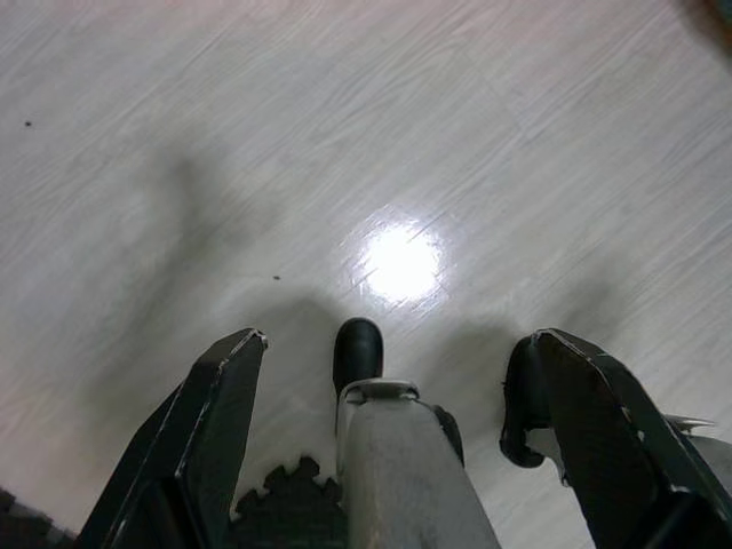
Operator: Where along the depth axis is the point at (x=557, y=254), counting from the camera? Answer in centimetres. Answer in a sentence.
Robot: The camera sees the point at (x=557, y=254) at a depth of 66.8 cm.
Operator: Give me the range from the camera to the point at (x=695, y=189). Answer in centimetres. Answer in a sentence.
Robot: The point at (x=695, y=189) lies at roughly 68.1 cm from the camera.
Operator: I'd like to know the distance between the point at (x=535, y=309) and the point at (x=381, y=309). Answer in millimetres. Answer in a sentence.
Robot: The Euclidean distance from the point at (x=535, y=309) to the point at (x=381, y=309) measures 225 mm.
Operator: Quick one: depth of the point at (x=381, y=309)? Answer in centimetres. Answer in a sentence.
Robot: The point at (x=381, y=309) lies at roughly 65.3 cm from the camera.
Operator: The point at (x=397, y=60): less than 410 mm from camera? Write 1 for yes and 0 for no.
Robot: 0
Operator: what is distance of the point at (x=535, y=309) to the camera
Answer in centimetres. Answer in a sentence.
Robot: Measured from the camera, the point at (x=535, y=309) is 67.1 cm away.
